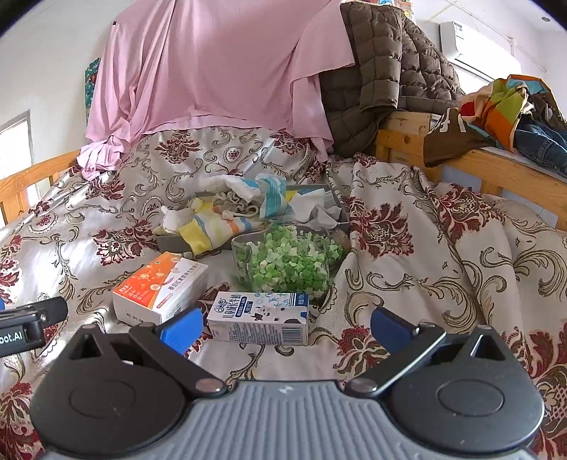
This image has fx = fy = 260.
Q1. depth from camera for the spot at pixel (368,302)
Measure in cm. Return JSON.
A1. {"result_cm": 32.1}

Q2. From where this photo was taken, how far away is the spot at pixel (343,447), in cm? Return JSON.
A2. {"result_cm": 3.8}

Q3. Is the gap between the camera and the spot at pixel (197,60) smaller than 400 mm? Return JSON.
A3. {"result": false}

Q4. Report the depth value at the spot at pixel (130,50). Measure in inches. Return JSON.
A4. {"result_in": 33.1}

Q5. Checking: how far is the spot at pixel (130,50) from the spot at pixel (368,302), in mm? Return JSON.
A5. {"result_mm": 1450}

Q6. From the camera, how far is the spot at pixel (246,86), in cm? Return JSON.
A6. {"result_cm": 101.3}

